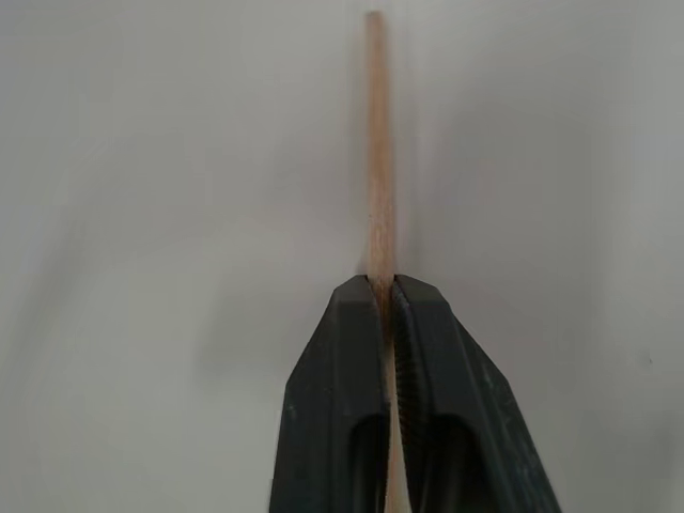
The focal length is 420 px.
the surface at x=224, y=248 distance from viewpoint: 10.5 centimeters
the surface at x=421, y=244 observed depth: 10.5 centimeters
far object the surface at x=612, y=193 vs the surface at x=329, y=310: the surface at x=612, y=193
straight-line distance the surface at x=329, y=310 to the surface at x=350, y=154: 4.4 centimeters
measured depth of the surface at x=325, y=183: 10.4 centimeters
